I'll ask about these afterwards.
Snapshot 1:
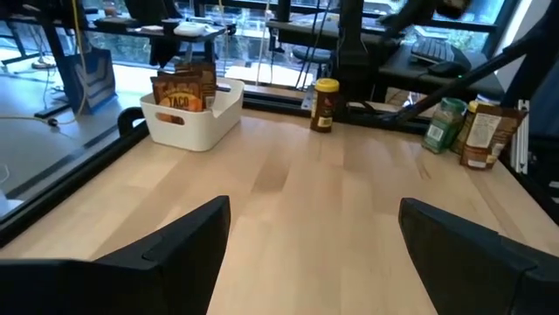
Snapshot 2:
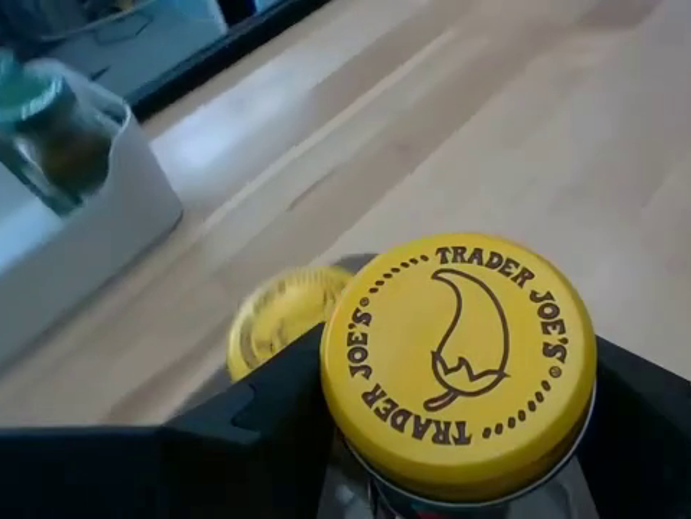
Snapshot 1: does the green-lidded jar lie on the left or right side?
right

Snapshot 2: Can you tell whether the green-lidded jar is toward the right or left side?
left

